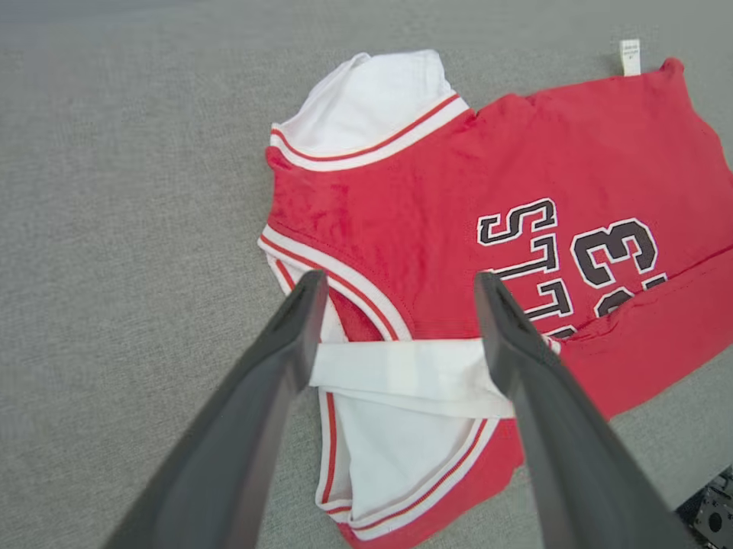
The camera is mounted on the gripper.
Is the loose white shoulder strap at 407,370 more distant from the camera than 10 centimeters? Yes or no? -> yes
i need the depth for the spot at pixel 408,513 -> 20.1 centimeters
Compare the depth of the spot at pixel 145,365 and the spot at pixel 237,79; which is closer to the camera? -> the spot at pixel 145,365
